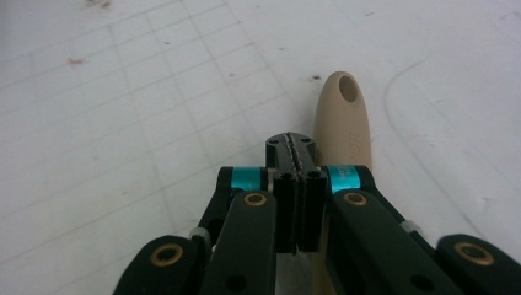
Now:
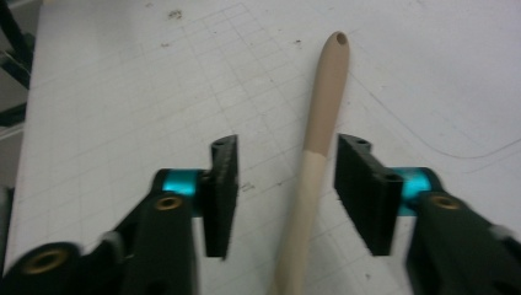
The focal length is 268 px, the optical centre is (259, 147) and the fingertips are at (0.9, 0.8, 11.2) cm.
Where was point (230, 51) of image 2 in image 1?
[193, 86]
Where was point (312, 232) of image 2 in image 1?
out of view
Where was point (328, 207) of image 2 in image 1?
out of view
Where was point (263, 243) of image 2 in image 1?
out of view
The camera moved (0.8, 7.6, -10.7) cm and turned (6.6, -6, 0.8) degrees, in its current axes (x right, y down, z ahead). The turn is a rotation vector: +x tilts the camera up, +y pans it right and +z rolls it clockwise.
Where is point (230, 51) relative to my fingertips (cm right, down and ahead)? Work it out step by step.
Match in image 1: (193, 86)
Lens distortion: small
Corrected for the turn = (193, 86) rotated by (-6.6, 6, -0.8) degrees = (223, 119)
Shift in y = 119 − 51 = 68 px
Pixels from centre = 119 − 147 = -28 px
Depth = (focal length × move down − pixels from centre × move ahead) / shift = (268 × 7.6 − (-28) × (-10.7)) / 68 = (2036.8 − 299.6) / 68 = 1737.2 / 68 = 25.5 cm
Right of the camera = (x − centre x) × depth / focal length = (230 − 259) × 25.5 / 268 = -2.8 cm
Down from the camera = (y − centre y) × depth / focal length = (51 − 147) × 25.5 / 268 = -9.1 cm
Offset = (right, down, depth) − fingertips = (-2.8, -9.1, 25.5) − (0.9, 0.8, 11.2) = (-3.7, -9.9, 14.3) cm
Is that point where the fingertips would close? no
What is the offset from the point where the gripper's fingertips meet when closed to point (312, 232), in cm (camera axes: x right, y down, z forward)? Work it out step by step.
Match in image 1: out of view, so can't triangulate
Depth ≈ 14.9 cm
Right of the camera = (x − centre x) × depth / focal length = (312 − 259) × 14.9 / 268 = 2.9 cm
Down from the camera = (y − centre y) × depth / focal length = (232 − 147) × 14.9 / 268 = 4.7 cm
Offset = (right, down, depth) − fingertips = (2.9, 4.7, 14.9) − (0.9, 0.8, 11.2) = (2.0, 3.9, 3.7) cm
Is that point where the fingertips would close? no
